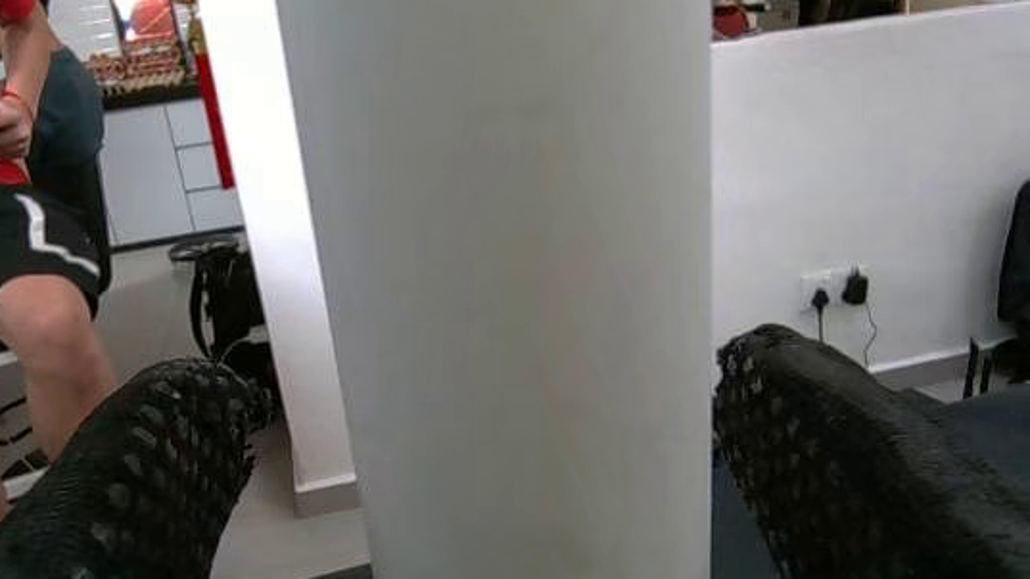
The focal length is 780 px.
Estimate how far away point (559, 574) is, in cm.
8.0
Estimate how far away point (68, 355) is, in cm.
95.7
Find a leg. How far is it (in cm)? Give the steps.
Location: (39, 313)
Endpoints: (25, 372), (98, 340)
Span in pixels = √((98 − 25)² + (372 − 340)²) = 80 px
Real span ≈ 9.3 cm
Depth = focal length × real span / span in pixels = 780 × 9.3 / 80 = 90.7 cm
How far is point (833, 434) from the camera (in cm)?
7.5
